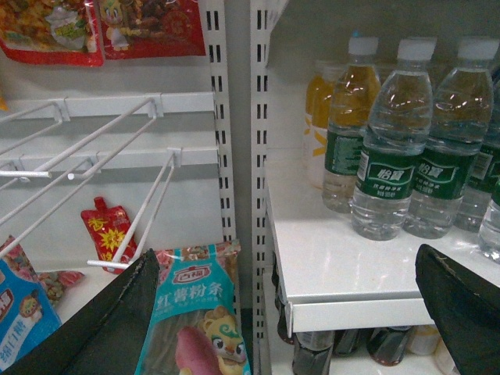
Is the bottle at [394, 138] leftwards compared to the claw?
No.
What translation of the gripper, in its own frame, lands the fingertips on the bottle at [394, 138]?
Right 13.6 cm, then down 4.5 cm, then forward 23.6 cm.
